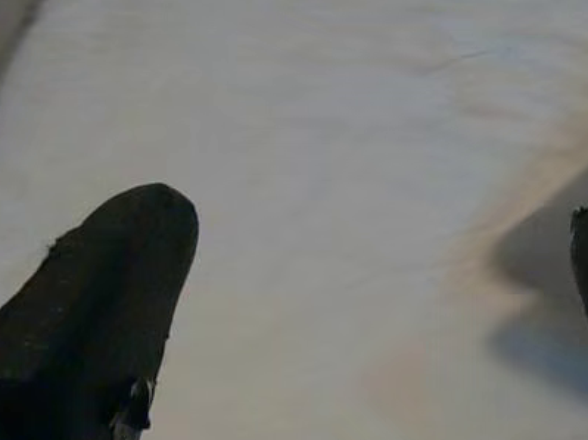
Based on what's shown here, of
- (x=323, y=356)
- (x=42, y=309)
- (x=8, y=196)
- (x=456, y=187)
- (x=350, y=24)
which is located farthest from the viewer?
(x=350, y=24)

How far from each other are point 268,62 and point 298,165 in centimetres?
15.4

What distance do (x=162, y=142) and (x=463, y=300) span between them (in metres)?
0.267

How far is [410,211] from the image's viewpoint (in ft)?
1.170

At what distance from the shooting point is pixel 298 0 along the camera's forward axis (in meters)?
0.604

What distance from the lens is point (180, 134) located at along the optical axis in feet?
1.535

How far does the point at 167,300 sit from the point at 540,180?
310 millimetres

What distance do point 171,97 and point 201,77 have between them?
0.035m

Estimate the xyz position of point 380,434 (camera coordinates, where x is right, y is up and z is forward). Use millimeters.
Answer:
(38, -94, 266)

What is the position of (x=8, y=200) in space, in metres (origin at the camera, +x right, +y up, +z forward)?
(-0.205, 0.014, 0.446)

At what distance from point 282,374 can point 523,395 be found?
112 mm

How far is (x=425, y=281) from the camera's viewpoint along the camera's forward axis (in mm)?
317

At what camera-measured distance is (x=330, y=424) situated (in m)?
0.274

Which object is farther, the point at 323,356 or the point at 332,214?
the point at 332,214

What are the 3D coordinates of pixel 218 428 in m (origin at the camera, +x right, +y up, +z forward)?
(-0.034, -0.095, 0.284)

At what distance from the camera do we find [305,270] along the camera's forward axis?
1.121ft

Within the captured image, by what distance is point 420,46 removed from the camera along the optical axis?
0.491 metres

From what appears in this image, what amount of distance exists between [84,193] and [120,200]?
1.185ft

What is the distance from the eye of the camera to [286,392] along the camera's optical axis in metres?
0.290

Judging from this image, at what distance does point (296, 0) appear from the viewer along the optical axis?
0.604m

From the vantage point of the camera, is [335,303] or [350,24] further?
[350,24]

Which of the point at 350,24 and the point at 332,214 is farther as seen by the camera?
the point at 350,24

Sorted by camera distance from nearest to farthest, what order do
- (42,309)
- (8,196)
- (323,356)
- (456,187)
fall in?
(42,309) → (323,356) → (456,187) → (8,196)
